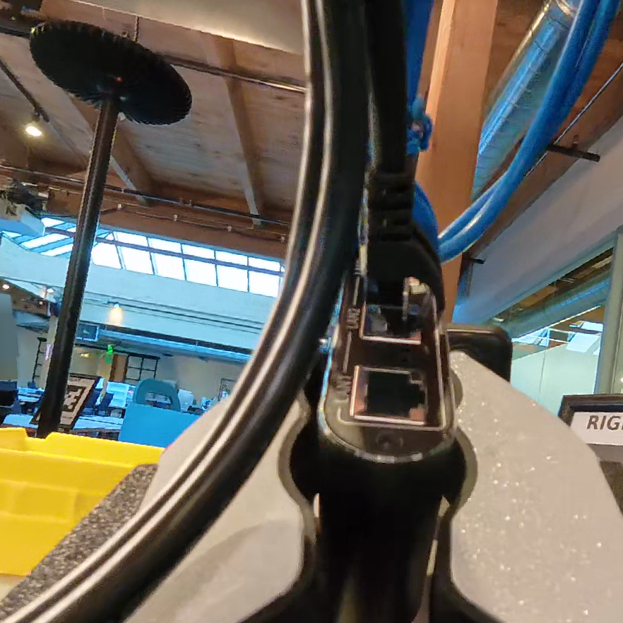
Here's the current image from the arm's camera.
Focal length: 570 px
| camera depth of the surface at (571, 604) | 6 cm |
| depth to the black switch at (383, 527) | 9 cm |
| the surface at (506, 596) depth value | 6 cm |
| proximity winner the surface at (156, 73) vs the surface at (347, 347) | the surface at (347, 347) |
| estimated depth of the surface at (339, 116) | 7 cm |
| real distance the surface at (304, 529) to the black switch at (383, 527) | 2 cm |
